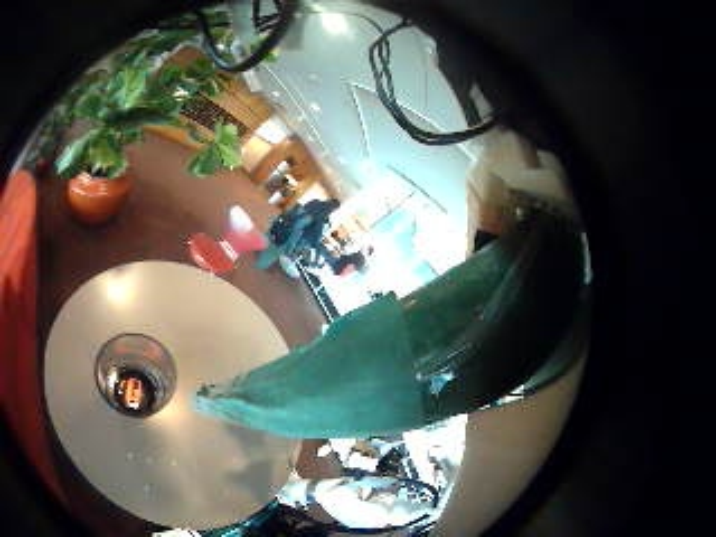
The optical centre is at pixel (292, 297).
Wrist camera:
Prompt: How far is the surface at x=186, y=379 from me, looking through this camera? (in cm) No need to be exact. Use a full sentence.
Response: Seen from the camera, the surface at x=186, y=379 lies at a depth of 39 centimetres.

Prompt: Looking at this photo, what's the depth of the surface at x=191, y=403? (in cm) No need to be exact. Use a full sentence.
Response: The camera's distance to the surface at x=191, y=403 comes out to 36 centimetres.

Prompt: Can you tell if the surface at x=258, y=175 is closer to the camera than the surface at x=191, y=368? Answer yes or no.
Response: No.

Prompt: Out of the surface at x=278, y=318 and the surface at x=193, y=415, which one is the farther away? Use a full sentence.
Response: Ranking the surface at x=278, y=318 and the surface at x=193, y=415 by depth, the farther comes out as the surface at x=278, y=318.

